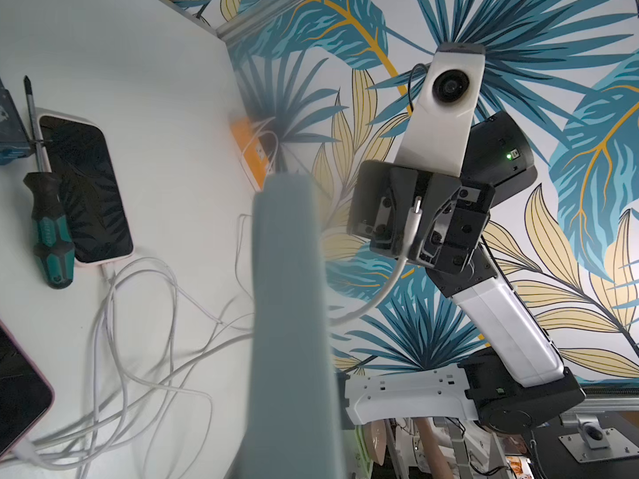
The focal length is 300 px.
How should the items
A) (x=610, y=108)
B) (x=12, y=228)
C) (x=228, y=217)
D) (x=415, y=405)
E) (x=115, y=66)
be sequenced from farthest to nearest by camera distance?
(x=610, y=108), (x=228, y=217), (x=415, y=405), (x=115, y=66), (x=12, y=228)

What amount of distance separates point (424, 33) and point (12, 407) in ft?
2.741

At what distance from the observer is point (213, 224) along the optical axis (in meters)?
0.509

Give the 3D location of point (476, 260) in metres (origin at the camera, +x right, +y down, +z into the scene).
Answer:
(0.169, 0.022, 0.351)

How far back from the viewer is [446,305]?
0.789 meters

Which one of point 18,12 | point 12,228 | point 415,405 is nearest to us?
point 12,228

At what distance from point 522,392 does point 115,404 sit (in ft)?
1.621

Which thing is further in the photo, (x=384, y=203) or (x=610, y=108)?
(x=610, y=108)

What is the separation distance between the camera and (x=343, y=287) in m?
0.847

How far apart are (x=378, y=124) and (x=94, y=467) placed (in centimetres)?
73.8

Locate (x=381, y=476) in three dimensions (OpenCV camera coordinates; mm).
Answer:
(13, 48, 65)

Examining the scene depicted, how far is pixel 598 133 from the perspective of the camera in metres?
0.639

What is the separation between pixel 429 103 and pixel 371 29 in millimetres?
554

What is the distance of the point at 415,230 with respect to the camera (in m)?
0.245

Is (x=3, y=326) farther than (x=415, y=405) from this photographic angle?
No

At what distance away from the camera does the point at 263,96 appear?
770 millimetres

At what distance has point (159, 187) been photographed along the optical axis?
40.6cm

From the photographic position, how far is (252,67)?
0.758 meters

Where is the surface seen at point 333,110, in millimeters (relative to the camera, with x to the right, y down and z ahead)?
(29, -294, 737)

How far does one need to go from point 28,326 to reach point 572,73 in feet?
2.957

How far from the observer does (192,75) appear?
0.550 metres

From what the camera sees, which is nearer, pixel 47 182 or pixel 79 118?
pixel 47 182

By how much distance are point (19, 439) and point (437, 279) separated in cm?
41.8
